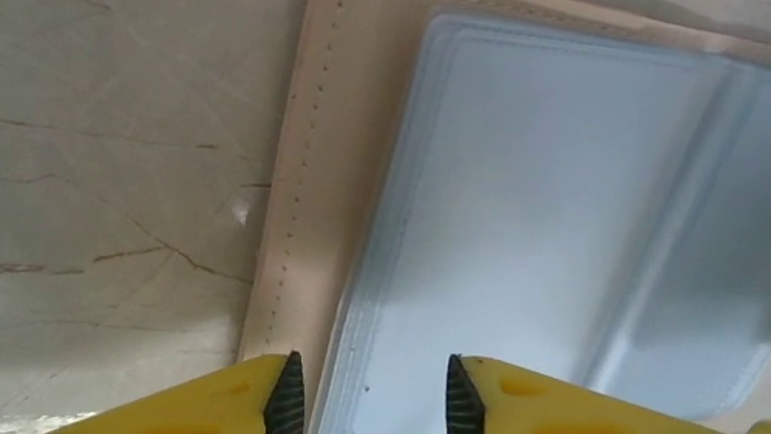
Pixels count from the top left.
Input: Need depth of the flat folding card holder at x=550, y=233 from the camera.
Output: 11.4 centimetres.
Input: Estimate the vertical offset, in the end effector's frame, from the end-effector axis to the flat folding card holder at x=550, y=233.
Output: Move 1.0 centimetres up.
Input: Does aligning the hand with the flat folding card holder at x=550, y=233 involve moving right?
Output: yes
